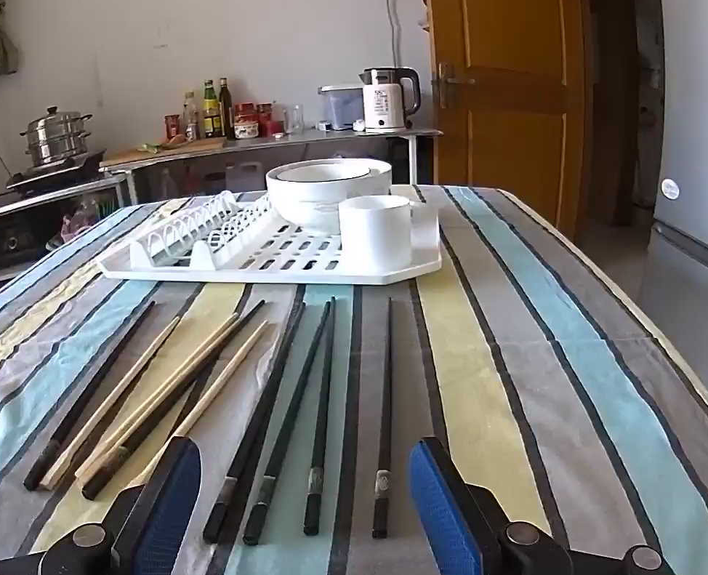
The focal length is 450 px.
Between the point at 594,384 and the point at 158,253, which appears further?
the point at 158,253

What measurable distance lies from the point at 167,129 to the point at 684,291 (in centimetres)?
188.0

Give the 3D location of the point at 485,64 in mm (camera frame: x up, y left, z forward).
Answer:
(888, -539, 1569)

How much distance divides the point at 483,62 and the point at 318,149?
0.785m

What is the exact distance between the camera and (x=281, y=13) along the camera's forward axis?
1.644 m

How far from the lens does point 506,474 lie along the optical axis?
0.211 meters

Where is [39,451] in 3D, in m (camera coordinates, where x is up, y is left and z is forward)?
(-0.098, 0.194, 0.214)

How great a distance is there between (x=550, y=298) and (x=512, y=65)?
5.208ft

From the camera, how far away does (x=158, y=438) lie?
0.233 m

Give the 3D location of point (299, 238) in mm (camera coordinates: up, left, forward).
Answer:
(59, 65, 538)

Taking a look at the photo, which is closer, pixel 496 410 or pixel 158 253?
pixel 496 410

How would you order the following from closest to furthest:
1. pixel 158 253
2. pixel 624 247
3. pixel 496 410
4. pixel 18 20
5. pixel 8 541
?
pixel 8 541, pixel 496 410, pixel 158 253, pixel 18 20, pixel 624 247

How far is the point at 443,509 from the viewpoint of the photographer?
0.086 metres

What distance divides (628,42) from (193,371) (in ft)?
12.039

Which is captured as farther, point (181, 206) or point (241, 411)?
point (181, 206)

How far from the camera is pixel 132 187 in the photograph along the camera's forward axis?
54.03 inches

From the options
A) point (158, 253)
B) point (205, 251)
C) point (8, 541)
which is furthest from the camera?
point (158, 253)

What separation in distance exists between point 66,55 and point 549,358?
2091mm

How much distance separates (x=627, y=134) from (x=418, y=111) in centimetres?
217.7

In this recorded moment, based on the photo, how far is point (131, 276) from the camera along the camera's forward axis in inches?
16.97

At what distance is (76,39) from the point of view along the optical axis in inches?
57.08

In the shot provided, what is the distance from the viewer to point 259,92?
1.753 m

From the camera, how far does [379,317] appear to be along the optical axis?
0.363 meters
